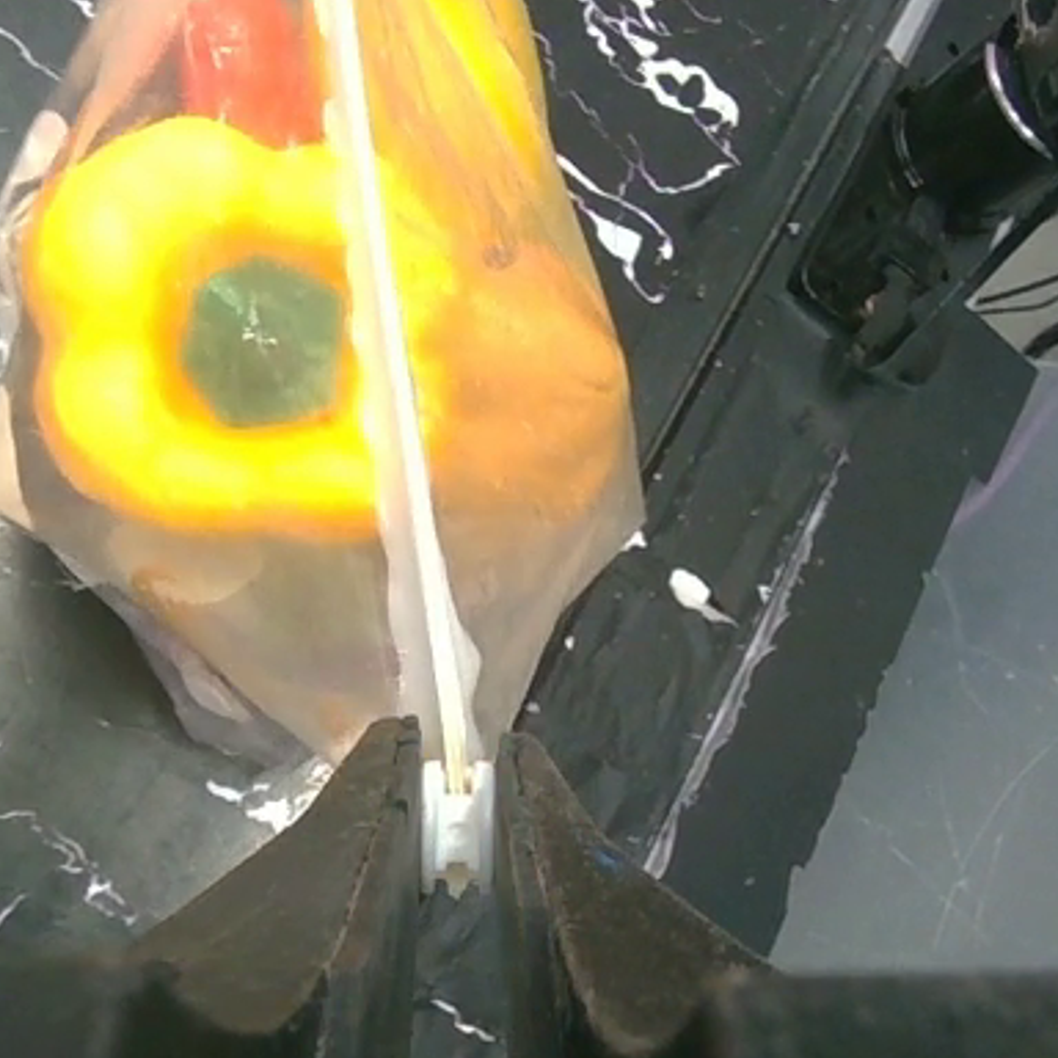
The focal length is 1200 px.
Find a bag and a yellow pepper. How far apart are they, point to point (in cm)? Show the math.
Bag: at (312, 439), depth ~ 18.1 cm
Yellow pepper: at (199, 392), depth ~ 17.8 cm
Difference in the image plane ~ 1.8 cm
Depth difference = 18.1 - 17.8 = 0.3 cm
Distance = sqrt(difference in the image plane**2 + depth difference**2) = sqrt(1.8**2 + 0.3**2) = 1.8 cm
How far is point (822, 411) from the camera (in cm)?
46.0
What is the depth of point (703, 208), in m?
0.457
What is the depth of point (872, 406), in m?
0.469
